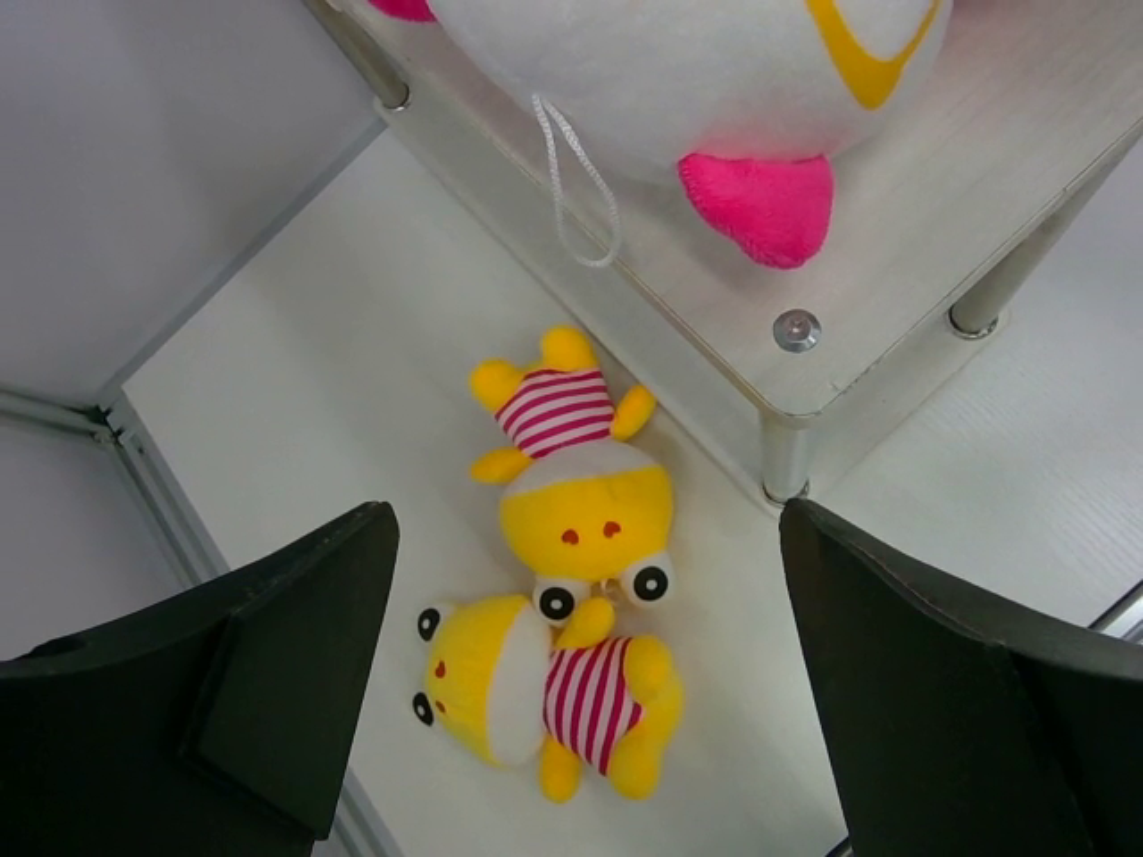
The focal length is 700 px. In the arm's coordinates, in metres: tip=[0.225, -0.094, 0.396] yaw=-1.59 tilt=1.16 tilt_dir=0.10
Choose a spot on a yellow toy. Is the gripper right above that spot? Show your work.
Yellow toy: at (590, 504)
Going straight down, the gripper lands at: (734, 596)
Gap right in the picture ~ -0.082 m
Gap up in the picture ~ 0.055 m
Picture right, in the arm's axes = (cos(yaw), sin(yaw)) = (cos(-1.59), sin(-1.59)) = (-0.019, -1.000)
Picture up, in the arm's axes = (-sin(yaw), cos(yaw)) = (1.000, -0.019)
Move = gap right * picture right + gap up * picture up = -0.082 * (-0.019, -1.000) + 0.055 * (1.000, -0.019) = (0.057, 0.081) m
New position = tip + move = (0.225, -0.094) + (0.057, 0.081) = (0.282, -0.013) m
Length of the move = sqrt(0.057**2 + 0.081**2) = 0.099 m
Lined up (within 0.02 m)? 0.099 >= 0.02, so no
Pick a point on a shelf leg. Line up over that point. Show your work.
Shelf leg: at (788, 447)
Going straight down, the gripper lands at: (734, 596)
Gap right in the picture ~ 0.044 m
Gap up in the picture ~ 0.051 m
Picture right, in the arm's axes = (cos(yaw), sin(yaw)) = (cos(-1.59), sin(-1.59)) = (-0.019, -1.000)
Picture up, in the arm's axes = (-sin(yaw), cos(yaw)) = (1.000, -0.019)
Move = gap right * picture right + gap up * picture up = 0.044 * (-0.019, -1.000) + 0.051 * (1.000, -0.019) = (0.050, -0.045) m
New position = tip + move = (0.225, -0.094) + (0.050, -0.045) = (0.275, -0.139) m
Length of the move = sqrt(0.050**2 + (-0.045)**2) = 0.067 m
Lined up before moving (within 0.02 m)? 0.067 >= 0.02, so no
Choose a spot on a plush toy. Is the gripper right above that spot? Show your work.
Plush toy: at (593, 697)
Going straight down, the gripper lands at: (734, 596)
Gap right in the picture ~ -0.085 m
Gap up in the picture ~ -0.065 m
Picture right, in the arm's axes = (cos(yaw), sin(yaw)) = (cos(-1.59), sin(-1.59)) = (-0.019, -1.000)
Picture up, in the arm's axes = (-sin(yaw), cos(yaw)) = (1.000, -0.019)
Move = gap right * picture right + gap up * picture up = -0.085 * (-0.019, -1.000) + (-0.065) * (1.000, -0.019) = (-0.063, 0.086) m
New position = tip + move = (0.225, -0.094) + (-0.063, 0.086) = (0.162, -0.008) m
Length of the move = sqrt((-0.063)**2 + 0.086**2) = 0.107 m
Lined up (within 0.02 m)? 0.107 >= 0.02, so no
